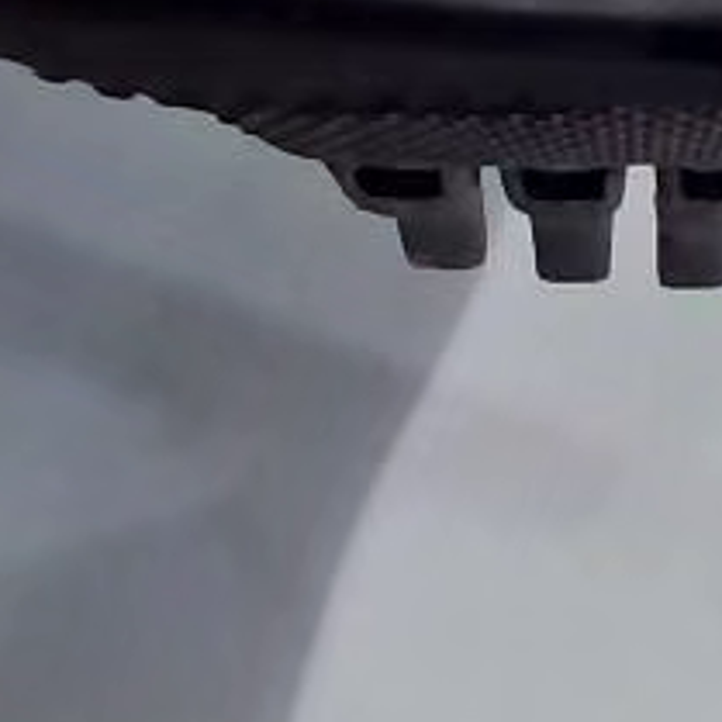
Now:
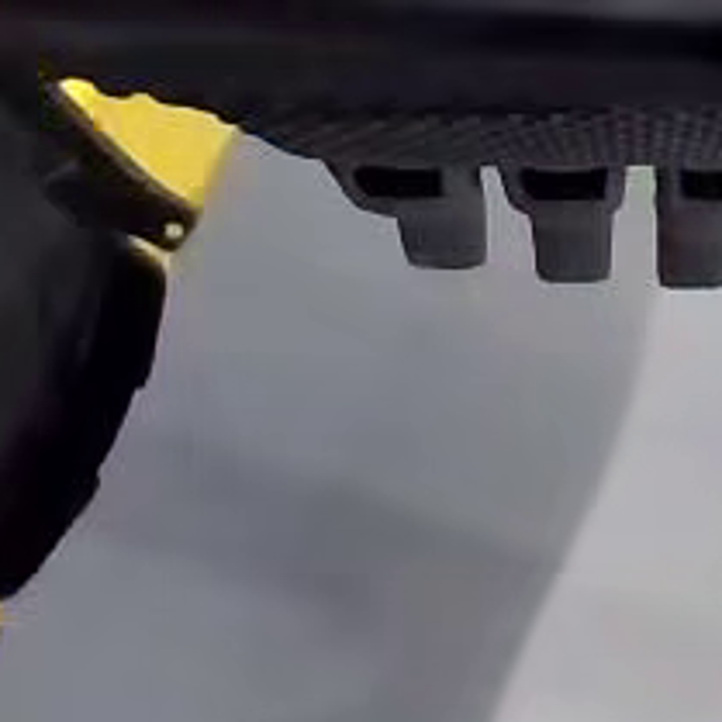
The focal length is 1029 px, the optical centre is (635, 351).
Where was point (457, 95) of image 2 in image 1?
on the gripper
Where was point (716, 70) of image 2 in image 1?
on the gripper
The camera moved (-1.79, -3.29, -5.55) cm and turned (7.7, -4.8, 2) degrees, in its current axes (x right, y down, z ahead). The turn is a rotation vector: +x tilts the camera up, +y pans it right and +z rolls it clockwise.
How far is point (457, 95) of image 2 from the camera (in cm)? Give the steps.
Same point in image 1: it moves with the camera, so can't triangulate
Depth ≈ 6.8 cm
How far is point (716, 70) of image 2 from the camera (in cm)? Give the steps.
Same point in image 1: it moves with the camera, so can't triangulate
Depth ≈ 6.2 cm
